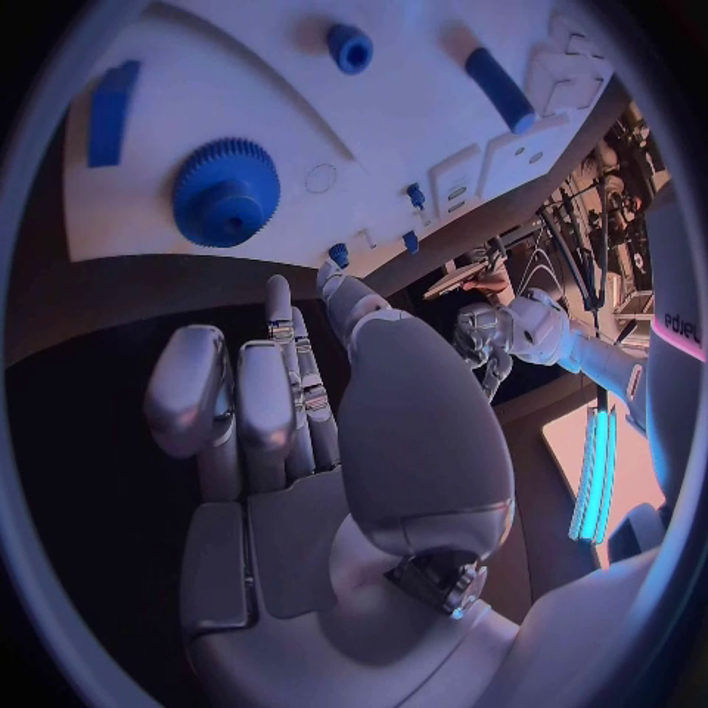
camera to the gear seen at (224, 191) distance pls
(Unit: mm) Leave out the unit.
70
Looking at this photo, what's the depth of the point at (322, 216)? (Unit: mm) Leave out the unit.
153
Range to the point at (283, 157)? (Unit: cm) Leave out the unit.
8.6
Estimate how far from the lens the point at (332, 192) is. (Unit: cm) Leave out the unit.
13.2
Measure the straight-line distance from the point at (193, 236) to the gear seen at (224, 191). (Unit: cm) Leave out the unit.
3.2
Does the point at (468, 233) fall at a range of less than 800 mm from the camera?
yep
